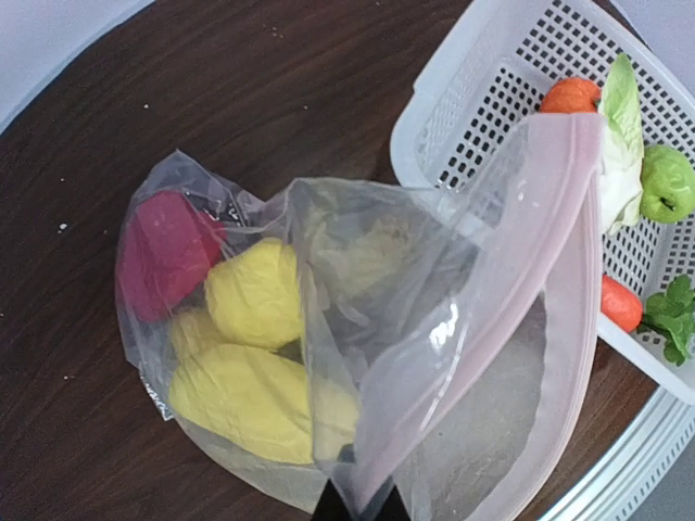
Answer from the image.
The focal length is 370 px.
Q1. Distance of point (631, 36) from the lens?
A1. Point (631, 36) sits about 9 in away.

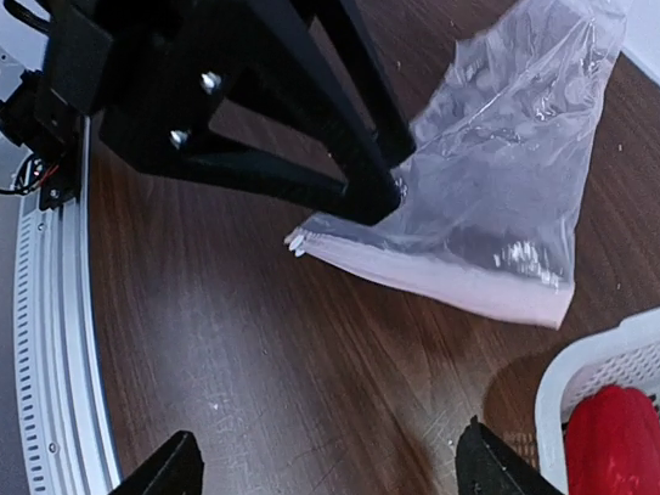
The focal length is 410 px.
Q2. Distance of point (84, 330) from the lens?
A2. Point (84, 330) sits about 14 in away.

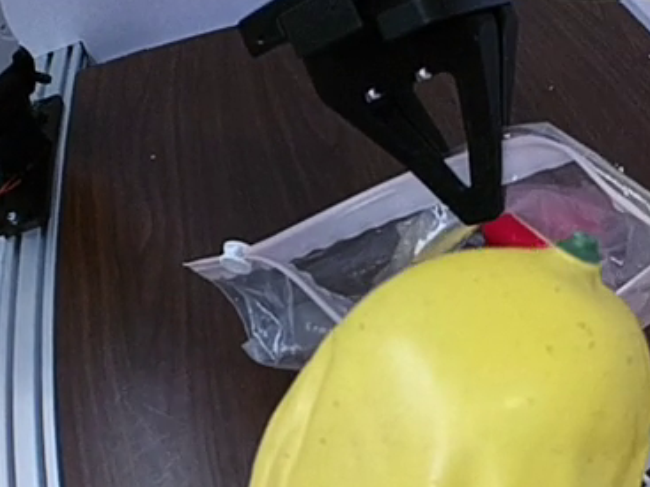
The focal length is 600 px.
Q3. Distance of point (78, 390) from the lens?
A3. Point (78, 390) sits about 17 in away.

